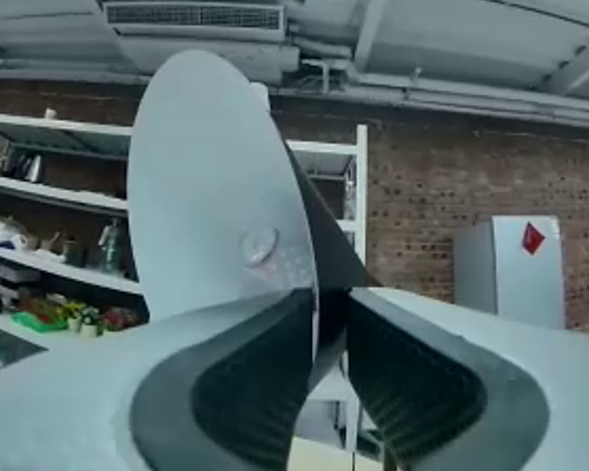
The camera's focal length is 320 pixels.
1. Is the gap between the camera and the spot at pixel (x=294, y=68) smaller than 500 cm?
Yes
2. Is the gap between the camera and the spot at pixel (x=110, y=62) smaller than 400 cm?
Yes
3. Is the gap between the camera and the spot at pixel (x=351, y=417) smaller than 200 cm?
Yes
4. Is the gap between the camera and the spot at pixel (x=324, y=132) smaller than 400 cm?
Yes
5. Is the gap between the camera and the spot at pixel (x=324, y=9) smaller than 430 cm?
Yes
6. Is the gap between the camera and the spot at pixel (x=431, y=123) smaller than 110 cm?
No
